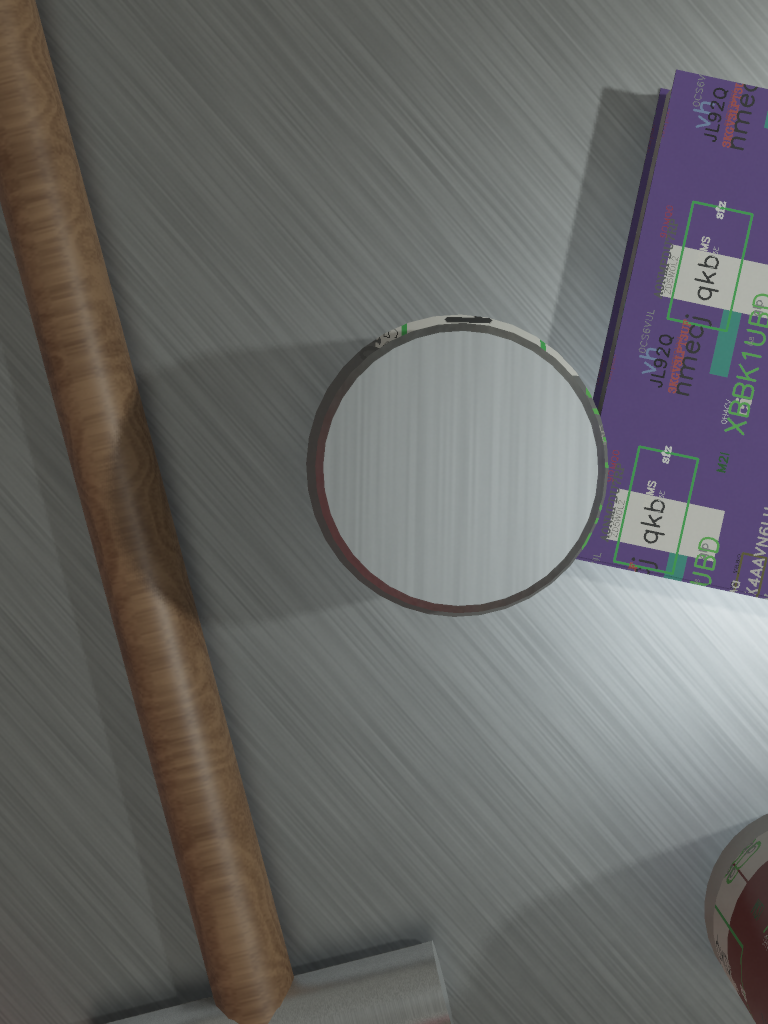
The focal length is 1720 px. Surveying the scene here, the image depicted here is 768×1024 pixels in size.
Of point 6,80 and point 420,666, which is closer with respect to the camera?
point 6,80

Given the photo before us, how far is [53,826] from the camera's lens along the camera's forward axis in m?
0.525

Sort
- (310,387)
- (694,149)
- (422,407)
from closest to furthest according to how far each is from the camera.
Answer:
(422,407) → (694,149) → (310,387)

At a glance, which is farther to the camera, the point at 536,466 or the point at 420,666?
the point at 420,666

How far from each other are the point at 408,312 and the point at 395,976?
0.196 metres

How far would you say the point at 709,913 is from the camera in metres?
0.518

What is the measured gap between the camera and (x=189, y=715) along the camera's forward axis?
0.498 m

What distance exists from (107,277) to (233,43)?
8.0 cm

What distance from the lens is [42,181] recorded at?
0.489m

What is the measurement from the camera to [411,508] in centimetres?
41.0

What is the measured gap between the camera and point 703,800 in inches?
20.64

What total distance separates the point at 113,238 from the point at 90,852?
186 mm

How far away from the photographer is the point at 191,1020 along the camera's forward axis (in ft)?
1.664

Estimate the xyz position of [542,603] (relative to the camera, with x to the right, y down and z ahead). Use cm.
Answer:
(4.8, 2.8, 52.1)

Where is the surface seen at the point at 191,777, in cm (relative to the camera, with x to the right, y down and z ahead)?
(-5.6, 7.7, 49.9)

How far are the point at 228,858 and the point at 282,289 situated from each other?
16.9cm

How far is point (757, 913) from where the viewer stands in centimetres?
46.8

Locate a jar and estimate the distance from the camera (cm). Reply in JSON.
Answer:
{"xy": [457, 465], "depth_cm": 41.0}
